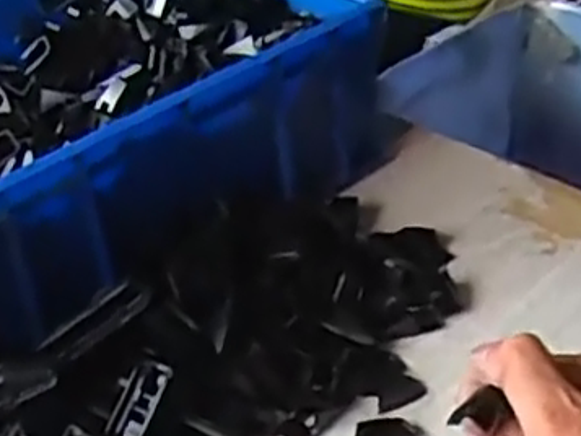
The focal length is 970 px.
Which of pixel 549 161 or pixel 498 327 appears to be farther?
pixel 549 161

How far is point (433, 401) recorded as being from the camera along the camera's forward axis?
0.521 meters

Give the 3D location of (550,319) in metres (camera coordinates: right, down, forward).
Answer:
(0.146, 0.057, 0.561)

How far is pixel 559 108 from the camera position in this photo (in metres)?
1.025

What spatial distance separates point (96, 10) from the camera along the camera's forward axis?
725 mm

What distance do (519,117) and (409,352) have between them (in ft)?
1.712

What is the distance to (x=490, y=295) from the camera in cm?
58.3

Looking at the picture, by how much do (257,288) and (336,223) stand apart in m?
0.094

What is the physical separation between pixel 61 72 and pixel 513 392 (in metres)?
0.418

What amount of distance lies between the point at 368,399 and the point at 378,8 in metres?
0.271

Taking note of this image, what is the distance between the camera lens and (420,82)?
97.9 centimetres

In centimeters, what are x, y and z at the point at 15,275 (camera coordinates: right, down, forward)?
(-15.2, 3.2, 53.2)

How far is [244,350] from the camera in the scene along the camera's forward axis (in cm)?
52.2

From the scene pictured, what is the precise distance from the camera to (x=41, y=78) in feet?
2.257

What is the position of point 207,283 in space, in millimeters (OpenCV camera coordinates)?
(-46, 36, 534)

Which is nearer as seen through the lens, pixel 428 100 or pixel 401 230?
pixel 401 230

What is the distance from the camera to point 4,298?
0.536 m

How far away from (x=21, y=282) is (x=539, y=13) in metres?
0.678

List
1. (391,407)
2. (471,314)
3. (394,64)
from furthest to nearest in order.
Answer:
(394,64), (471,314), (391,407)

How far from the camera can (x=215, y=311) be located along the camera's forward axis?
532mm

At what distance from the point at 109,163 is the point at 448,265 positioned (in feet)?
0.704

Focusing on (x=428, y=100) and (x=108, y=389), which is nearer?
(x=108, y=389)

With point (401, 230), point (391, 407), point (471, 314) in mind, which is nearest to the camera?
point (391, 407)
